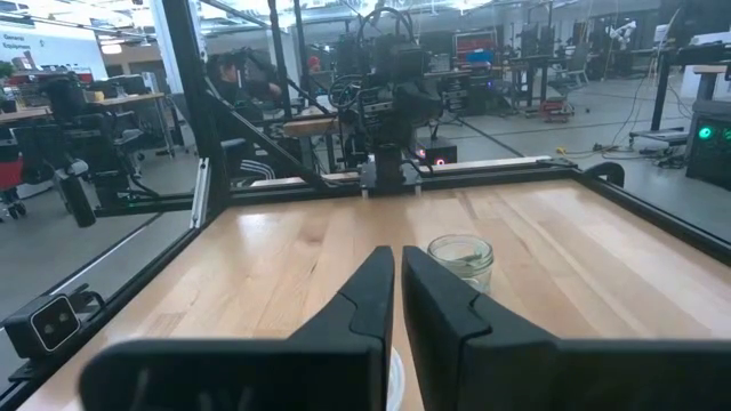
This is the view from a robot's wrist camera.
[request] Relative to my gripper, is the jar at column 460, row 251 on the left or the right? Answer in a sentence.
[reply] In this image, the jar at column 460, row 251 sits on the gripper's right.
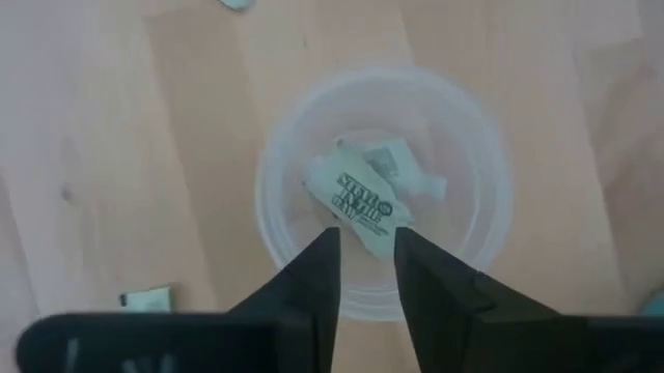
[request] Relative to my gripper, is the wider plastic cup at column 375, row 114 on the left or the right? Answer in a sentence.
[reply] In this image, the wider plastic cup at column 375, row 114 sits on the gripper's right.
